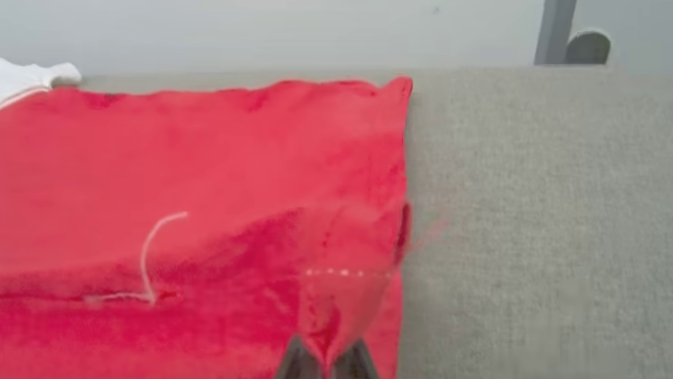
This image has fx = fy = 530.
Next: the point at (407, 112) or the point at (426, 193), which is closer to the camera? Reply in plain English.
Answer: The point at (426, 193), it seems.
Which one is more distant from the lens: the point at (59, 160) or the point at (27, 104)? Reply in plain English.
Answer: the point at (27, 104)
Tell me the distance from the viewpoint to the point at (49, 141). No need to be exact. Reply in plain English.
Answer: That's 35 centimetres.
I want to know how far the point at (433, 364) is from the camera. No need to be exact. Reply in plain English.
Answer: That's 21 centimetres.
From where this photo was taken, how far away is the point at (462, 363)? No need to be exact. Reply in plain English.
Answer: About 21 centimetres from the camera.
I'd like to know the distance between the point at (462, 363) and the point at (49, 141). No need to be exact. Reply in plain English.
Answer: Just about 30 centimetres.
